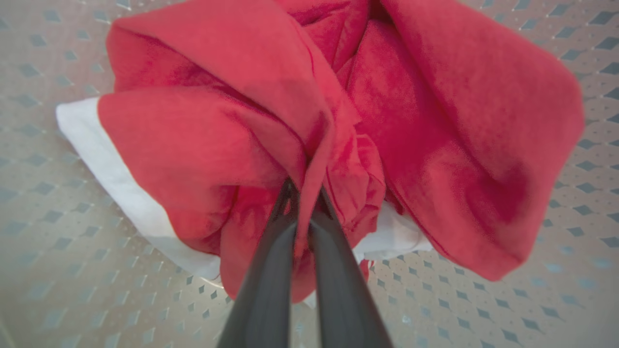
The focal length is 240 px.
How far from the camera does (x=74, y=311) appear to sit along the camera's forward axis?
104 millimetres

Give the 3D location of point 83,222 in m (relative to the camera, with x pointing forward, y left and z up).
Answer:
(0.124, 0.124, -0.030)

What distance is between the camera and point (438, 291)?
0.470 ft

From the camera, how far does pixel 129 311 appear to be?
128 mm

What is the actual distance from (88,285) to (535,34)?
26.8cm

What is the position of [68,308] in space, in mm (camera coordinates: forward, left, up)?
(103, 113, -66)

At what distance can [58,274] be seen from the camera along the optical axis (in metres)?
0.104

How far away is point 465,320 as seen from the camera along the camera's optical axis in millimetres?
123

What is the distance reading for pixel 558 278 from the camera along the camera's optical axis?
11.3cm

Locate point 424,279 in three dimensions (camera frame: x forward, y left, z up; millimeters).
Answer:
(154, -77, -74)

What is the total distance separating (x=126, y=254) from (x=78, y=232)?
0.031 meters

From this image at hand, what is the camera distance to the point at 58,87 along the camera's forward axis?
113 mm

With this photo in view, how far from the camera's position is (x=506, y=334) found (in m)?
0.107

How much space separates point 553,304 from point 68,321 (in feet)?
0.757

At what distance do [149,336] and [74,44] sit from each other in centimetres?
16.1

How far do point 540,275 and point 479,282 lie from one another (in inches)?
1.18

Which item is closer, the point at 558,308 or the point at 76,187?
the point at 558,308

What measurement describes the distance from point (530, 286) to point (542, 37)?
13.2 centimetres

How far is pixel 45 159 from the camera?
11.1 cm
